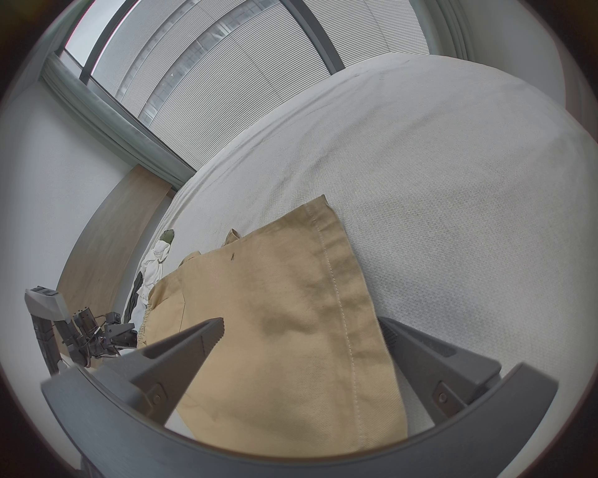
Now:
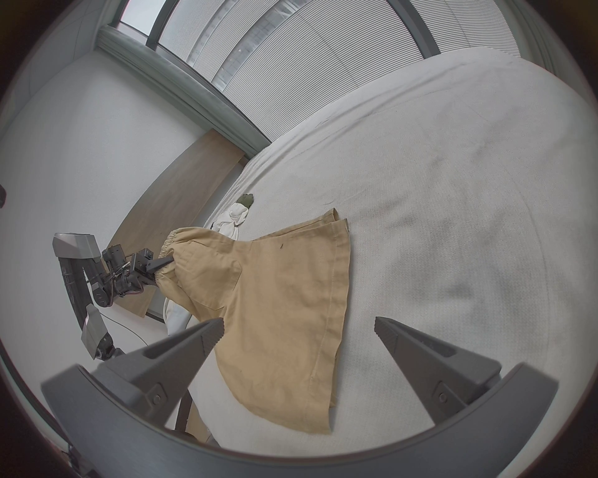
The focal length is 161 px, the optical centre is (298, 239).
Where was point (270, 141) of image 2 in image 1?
[195, 171]
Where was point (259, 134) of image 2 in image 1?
[184, 165]
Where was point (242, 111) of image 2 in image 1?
[166, 144]
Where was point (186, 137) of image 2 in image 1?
[113, 175]
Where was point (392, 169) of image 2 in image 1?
[254, 196]
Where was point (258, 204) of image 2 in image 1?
[176, 239]
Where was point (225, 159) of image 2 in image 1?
[153, 194]
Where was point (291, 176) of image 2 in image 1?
[199, 210]
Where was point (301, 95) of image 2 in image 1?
[219, 124]
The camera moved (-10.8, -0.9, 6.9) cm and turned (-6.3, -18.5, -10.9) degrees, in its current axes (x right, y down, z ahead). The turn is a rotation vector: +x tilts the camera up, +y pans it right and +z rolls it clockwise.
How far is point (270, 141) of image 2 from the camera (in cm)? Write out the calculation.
Match in image 1: (195, 171)
Lens distortion: too large to triangulate
Estimated depth ≈ 125.7 cm
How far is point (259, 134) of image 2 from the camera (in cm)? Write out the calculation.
Match in image 1: (184, 165)
Lens distortion: too large to triangulate
Estimated depth ≈ 117.1 cm
